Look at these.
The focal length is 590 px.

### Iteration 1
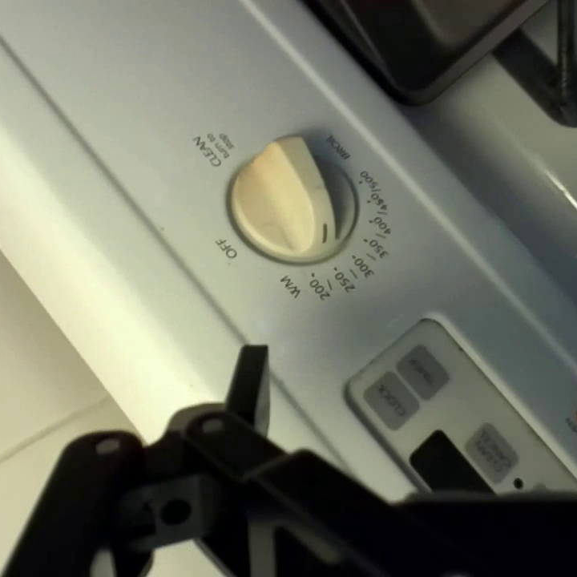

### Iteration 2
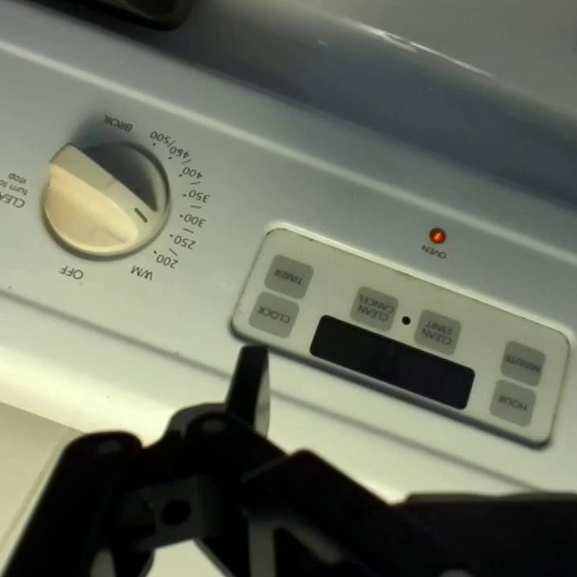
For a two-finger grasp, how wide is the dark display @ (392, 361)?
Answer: 0.019 m
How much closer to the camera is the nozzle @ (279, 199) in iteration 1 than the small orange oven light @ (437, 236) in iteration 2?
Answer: 0.042 m
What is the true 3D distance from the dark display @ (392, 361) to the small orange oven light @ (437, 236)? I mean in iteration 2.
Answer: 0.062 m
